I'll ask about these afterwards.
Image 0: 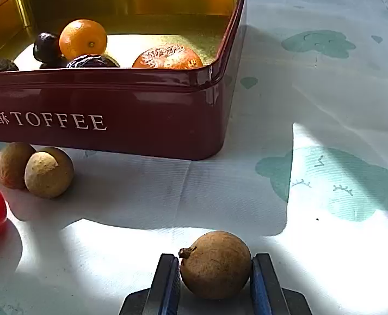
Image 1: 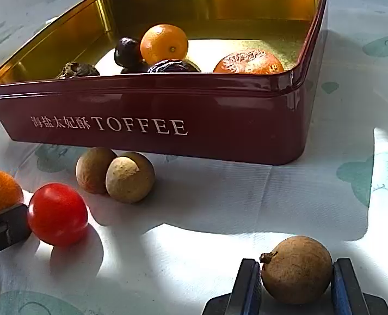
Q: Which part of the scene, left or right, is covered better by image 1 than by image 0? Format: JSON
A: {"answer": "left"}
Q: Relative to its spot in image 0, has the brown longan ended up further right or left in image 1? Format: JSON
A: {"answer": "right"}
